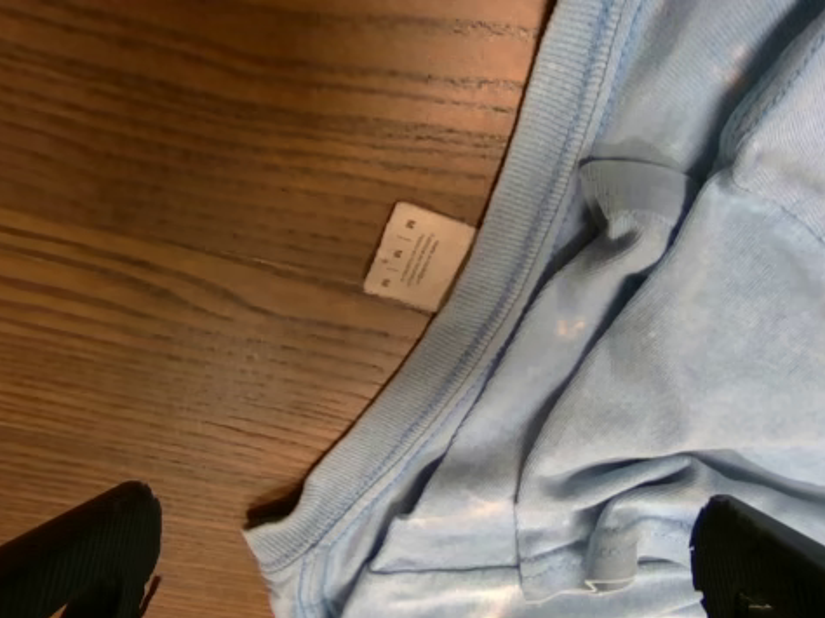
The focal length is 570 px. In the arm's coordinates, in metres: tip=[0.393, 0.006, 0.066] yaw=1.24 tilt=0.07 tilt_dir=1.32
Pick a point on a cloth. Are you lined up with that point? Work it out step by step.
Cloth: at (704, 338)
Spot straight below the gripper: (410, 320)
Offset right in the picture ≈ 0.084 m
Offset up in the picture ≈ -0.005 m
Picture right, in the arm's axes = (cos(yaw), sin(yaw)) = (cos(1.24), sin(1.24)) = (0.325, 0.946)
Picture up, in the arm's axes = (-sin(yaw), cos(yaw)) = (-0.946, 0.325)
Move = offset right × picture right + offset up × picture up = 0.084 × (0.325, 0.946) + (-0.005) × (-0.946, 0.325) = (0.032, 0.078) m
Target = tip + move = (0.393, 0.006) + (0.032, 0.078) = (0.425, 0.084) m
Distance to move = √(0.032² + 0.078²) = 0.084 m
Lined up (within 0.02 m)? 0.084 ≥ 0.02, so no
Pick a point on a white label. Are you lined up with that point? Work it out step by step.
White label: at (425, 241)
Spot straight below the gripper: (410, 320)
Offset right in the picture ≈ 0.005 m
Offset up in the picture ≈ 0.024 m
Picture right, in the arm's axes = (cos(yaw), sin(yaw)) = (cos(1.24), sin(1.24)) = (0.325, 0.946)
Picture up, in the arm's axes = (-sin(yaw), cos(yaw)) = (-0.946, 0.325)
Move = offset right × picture right + offset up × picture up = 0.005 × (0.325, 0.946) + 0.024 × (-0.946, 0.325) = (-0.021, 0.013) m
Target = tip + move = (0.393, 0.006) + (-0.021, 0.013) = (0.372, 0.019) m
Distance to move = √((-0.021)² + 0.013²) = 0.025 m
Lined up (within 0.02 m)? 0.025 ≥ 0.02, so no
